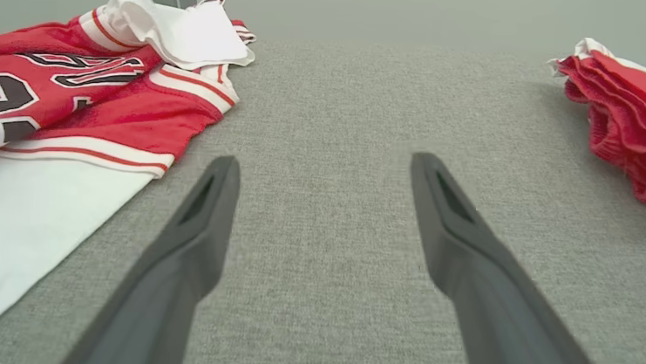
- Find the depth of the point at (474, 24).
(a) 16.1 inches (b) 29.2 inches (c) 52.8 inches
- (b) 29.2 inches
- Of the point at (145, 279) and the point at (484, 132), which sits deeper in the scene?
(a) the point at (484, 132) (b) the point at (145, 279)
- (a) the point at (484, 132)
- Work out how far the point at (474, 24) is from the point at (484, 132).
(a) 45.7 inches (b) 4.4 inches (c) 21.0 inches (d) 9.6 inches
- (c) 21.0 inches
- How far off is the point at (460, 143) from whoever took this picture?
(a) 23.6 inches (b) 5.3 inches (c) 11.2 inches
- (c) 11.2 inches
- Who is nearer to the camera, the point at (506, 273) or the point at (394, 326)?
(a) the point at (506, 273) (b) the point at (394, 326)
- (a) the point at (506, 273)
- how far away is the point at (417, 265) from the camera in this shot
(a) 12.5 inches (b) 5.6 inches (c) 8.3 inches
- (c) 8.3 inches
